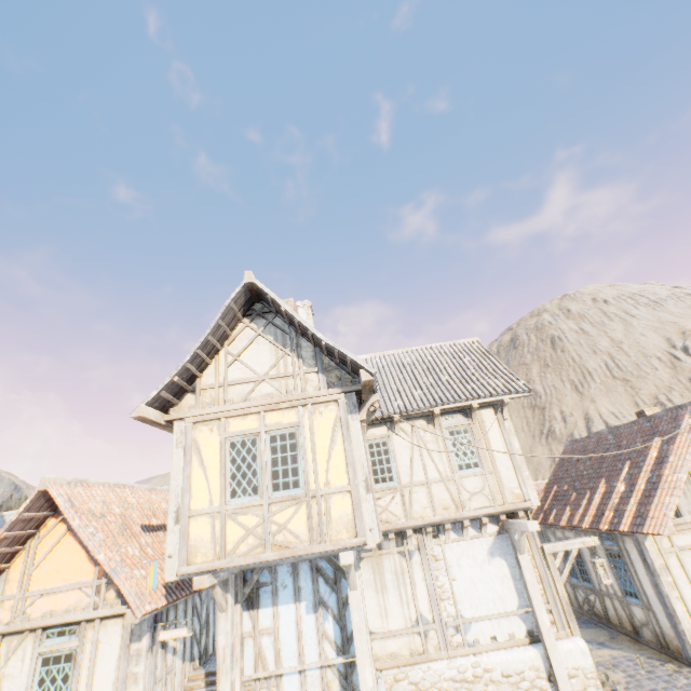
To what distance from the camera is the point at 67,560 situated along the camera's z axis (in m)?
8.22

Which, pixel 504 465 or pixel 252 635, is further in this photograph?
pixel 504 465

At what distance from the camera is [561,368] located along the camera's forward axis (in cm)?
6594

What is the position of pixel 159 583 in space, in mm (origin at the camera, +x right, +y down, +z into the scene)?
(-4338, 5545, 8047)

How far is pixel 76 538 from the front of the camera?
8414 mm

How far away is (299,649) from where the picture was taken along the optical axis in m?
7.57

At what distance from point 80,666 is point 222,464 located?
5499mm

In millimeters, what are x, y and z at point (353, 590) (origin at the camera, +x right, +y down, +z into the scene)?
(167, 5043, 7125)

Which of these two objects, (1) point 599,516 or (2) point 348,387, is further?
(1) point 599,516

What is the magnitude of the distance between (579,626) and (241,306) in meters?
15.1

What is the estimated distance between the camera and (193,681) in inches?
346

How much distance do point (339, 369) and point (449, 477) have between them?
15.7 ft

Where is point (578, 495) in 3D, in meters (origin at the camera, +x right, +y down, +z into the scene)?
(8.78, 5.64, 13.04)

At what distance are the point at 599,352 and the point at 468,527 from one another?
70045 millimetres

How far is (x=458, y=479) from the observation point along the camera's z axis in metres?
9.79

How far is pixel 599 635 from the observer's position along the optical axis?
10812 mm

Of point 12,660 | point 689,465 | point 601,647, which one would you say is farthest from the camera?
point 601,647

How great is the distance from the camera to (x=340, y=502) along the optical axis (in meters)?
6.87

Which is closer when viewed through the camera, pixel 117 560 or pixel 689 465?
pixel 117 560

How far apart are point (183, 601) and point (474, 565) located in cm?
791

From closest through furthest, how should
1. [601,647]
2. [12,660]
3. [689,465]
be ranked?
[12,660]
[689,465]
[601,647]

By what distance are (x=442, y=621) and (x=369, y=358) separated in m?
8.23

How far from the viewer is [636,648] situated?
9.70 meters
